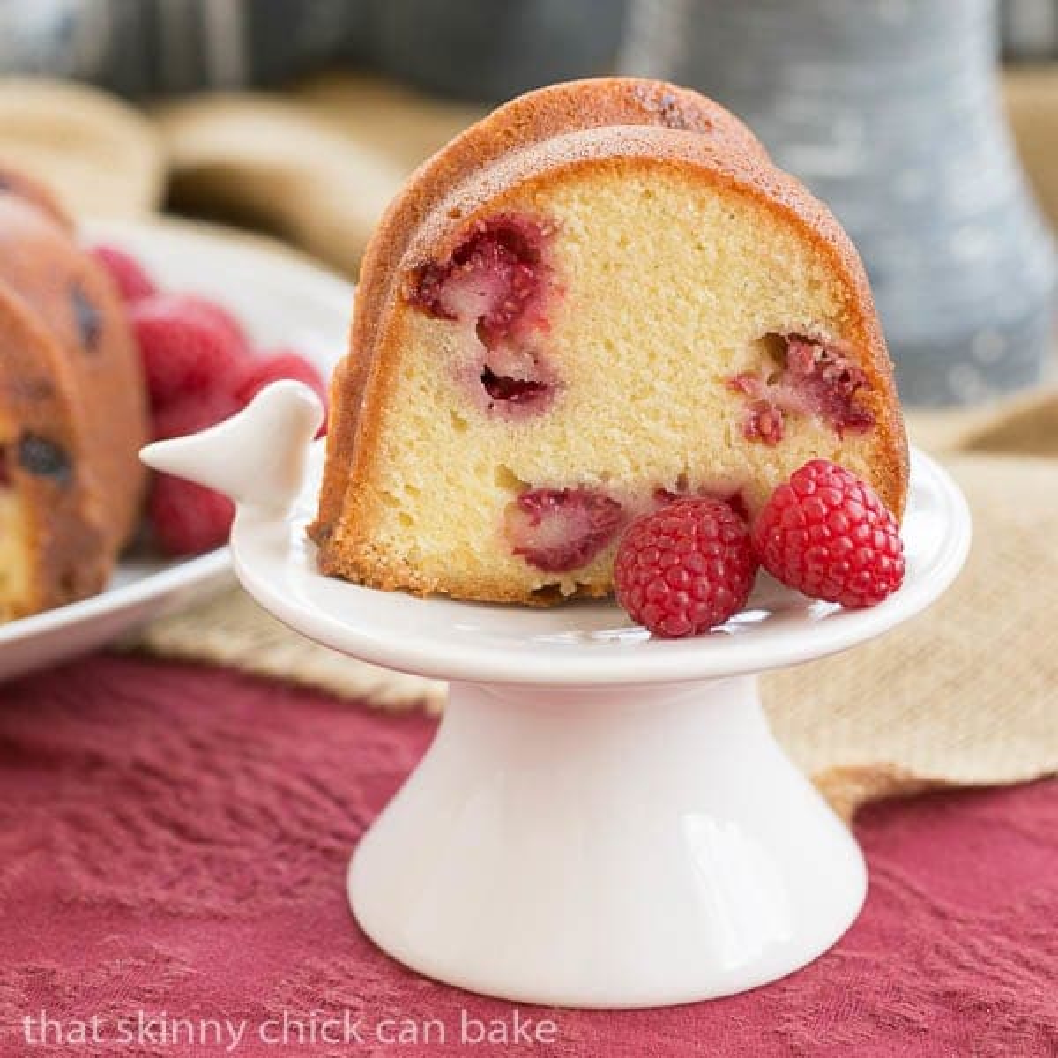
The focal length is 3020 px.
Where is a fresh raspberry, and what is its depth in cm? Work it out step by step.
Position in the image: (831, 536)
Opposite edges: (773, 492), (896, 588)
Size in the image = sqrt((896 - 773)^2 + (588 - 492)^2) = 156 px
Real size: about 2.3 cm
Depth = focal length * real size / size in the image = 3020 * 2.3 / 156 = 44.5 cm
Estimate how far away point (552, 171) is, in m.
0.447
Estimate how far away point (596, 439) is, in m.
0.462
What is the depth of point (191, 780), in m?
0.543
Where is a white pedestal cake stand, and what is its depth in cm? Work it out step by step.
Position in the image: (575, 757)
Opposite edges: (145, 454), (850, 919)
Size in the image = sqrt((850 - 145)^2 + (919 - 454)^2) = 845 px
Real size: about 13.2 cm
Depth = focal length * real size / size in the image = 3020 * 13.2 / 845 = 47.2 cm
